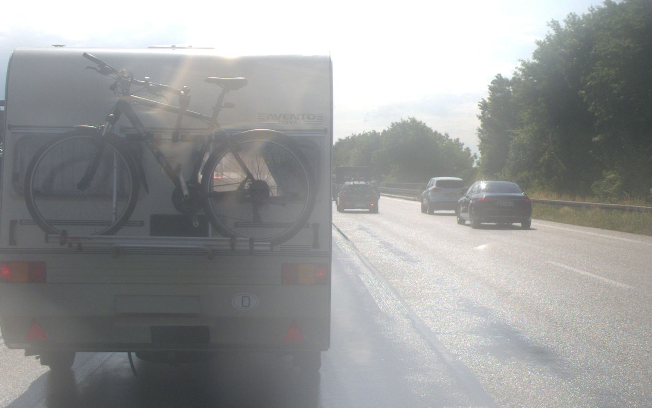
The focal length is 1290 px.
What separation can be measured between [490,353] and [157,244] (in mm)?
4377

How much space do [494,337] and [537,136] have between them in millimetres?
65765

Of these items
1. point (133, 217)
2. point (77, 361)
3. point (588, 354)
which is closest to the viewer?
point (133, 217)

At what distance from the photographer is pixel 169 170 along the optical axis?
25.6 feet

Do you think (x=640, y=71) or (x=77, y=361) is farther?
(x=640, y=71)

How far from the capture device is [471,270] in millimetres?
21425

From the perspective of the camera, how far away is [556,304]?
15.9 metres

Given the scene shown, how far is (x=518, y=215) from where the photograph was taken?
39864 mm

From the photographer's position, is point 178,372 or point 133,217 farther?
point 178,372

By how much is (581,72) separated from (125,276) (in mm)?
48473

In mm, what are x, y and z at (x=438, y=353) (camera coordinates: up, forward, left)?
(-1279, 11185, -968)

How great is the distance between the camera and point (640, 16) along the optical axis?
1821 inches

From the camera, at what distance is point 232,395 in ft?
26.4

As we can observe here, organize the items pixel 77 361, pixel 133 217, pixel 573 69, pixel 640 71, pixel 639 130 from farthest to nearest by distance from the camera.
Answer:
pixel 573 69 → pixel 639 130 → pixel 640 71 → pixel 77 361 → pixel 133 217

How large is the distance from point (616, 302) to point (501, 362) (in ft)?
18.7

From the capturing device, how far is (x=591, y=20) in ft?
215

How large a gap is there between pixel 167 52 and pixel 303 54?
108cm

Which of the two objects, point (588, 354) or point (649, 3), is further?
point (649, 3)

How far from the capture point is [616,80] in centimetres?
5178

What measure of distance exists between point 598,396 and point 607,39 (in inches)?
1841

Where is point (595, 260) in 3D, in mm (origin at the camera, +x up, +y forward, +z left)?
(-1064, 24552, -5114)

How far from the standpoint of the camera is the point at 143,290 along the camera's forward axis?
26.4 ft

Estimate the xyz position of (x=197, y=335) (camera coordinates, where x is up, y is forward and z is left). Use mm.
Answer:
(-821, 8124, 810)
